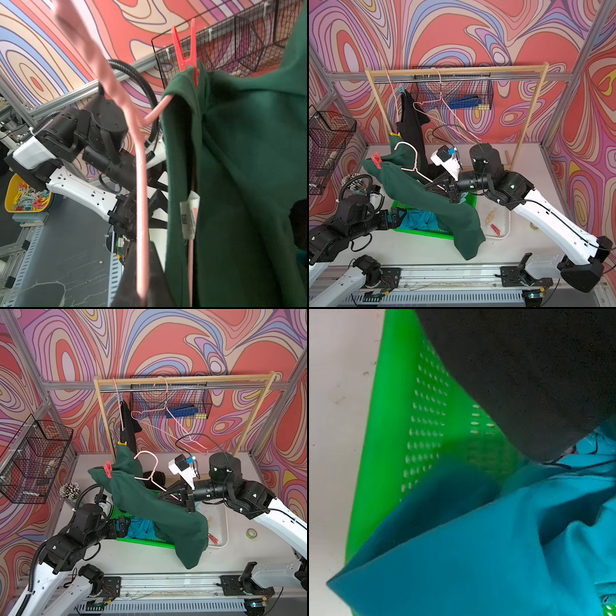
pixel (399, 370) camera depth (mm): 229
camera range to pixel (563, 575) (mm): 197
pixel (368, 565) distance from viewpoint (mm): 190
